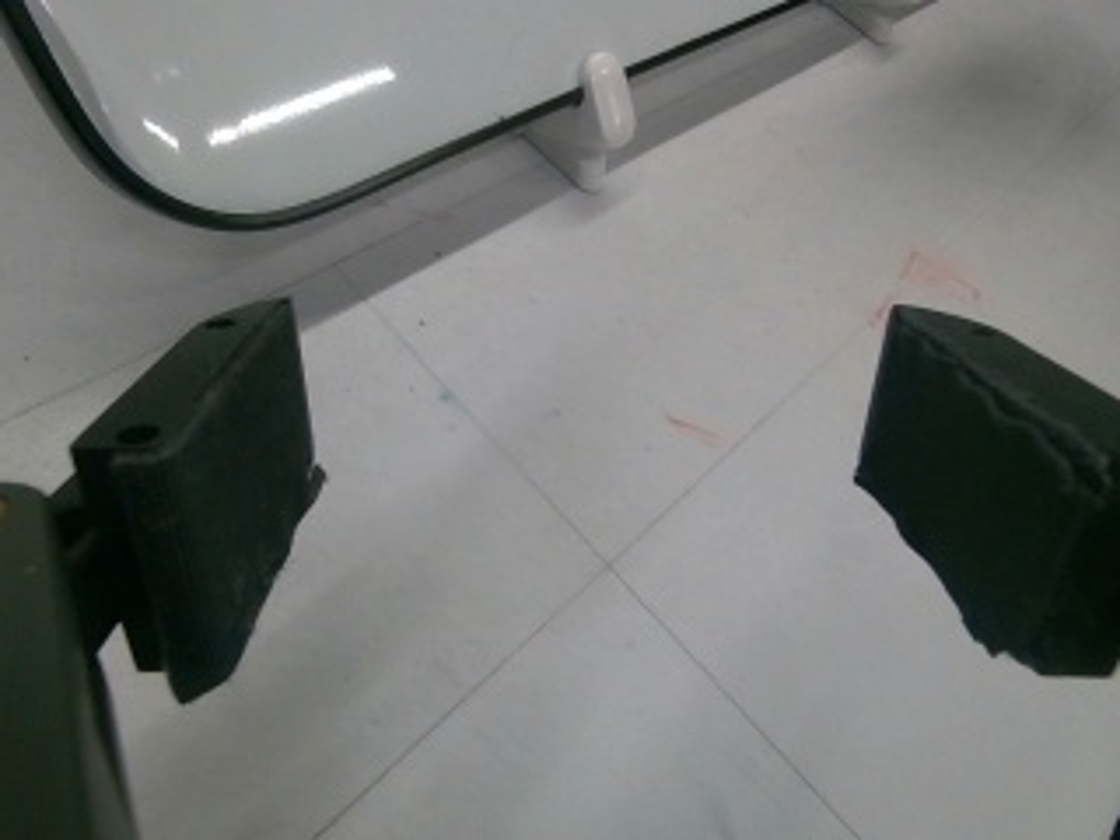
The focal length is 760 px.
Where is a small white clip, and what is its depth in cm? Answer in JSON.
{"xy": [582, 131], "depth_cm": 19.5}
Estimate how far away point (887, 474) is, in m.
0.099
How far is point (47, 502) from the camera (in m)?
0.072
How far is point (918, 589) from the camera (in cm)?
17.2
